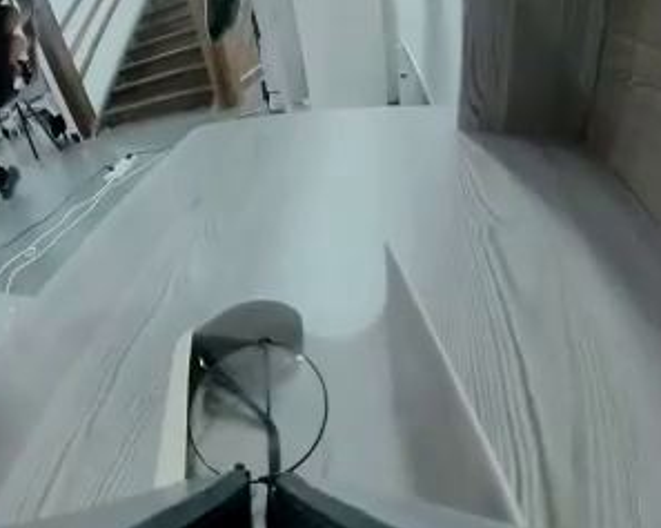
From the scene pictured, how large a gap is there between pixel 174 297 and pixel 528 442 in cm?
19.4

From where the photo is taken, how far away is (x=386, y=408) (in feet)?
0.431

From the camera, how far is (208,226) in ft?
0.793

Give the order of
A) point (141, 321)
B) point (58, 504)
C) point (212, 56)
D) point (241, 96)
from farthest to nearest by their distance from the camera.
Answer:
1. point (241, 96)
2. point (212, 56)
3. point (141, 321)
4. point (58, 504)

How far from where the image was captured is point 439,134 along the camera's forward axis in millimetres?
335

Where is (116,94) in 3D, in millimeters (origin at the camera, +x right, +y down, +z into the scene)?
(-1970, -1712, 2675)

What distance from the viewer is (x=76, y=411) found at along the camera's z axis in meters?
0.128

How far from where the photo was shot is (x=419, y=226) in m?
0.221

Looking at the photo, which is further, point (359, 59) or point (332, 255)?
point (359, 59)

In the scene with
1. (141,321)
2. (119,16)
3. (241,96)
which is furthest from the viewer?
(119,16)

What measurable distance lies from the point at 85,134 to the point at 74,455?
3.407 meters

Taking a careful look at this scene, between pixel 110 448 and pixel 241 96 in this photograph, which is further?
pixel 241 96

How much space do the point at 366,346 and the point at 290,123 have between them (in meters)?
0.330

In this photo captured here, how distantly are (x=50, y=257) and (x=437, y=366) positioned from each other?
177.6 cm

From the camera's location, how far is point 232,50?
215.9cm

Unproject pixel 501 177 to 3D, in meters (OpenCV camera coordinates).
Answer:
(0.138, -0.071, 0.264)

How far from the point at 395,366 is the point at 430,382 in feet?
0.055

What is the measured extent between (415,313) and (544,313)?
2.64 inches

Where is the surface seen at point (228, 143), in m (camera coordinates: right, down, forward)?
(-0.116, -0.145, 0.376)

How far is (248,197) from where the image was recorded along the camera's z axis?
0.886ft

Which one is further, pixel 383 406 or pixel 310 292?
pixel 310 292

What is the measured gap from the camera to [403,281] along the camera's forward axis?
0.184 metres

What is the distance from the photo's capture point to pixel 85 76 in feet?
7.936
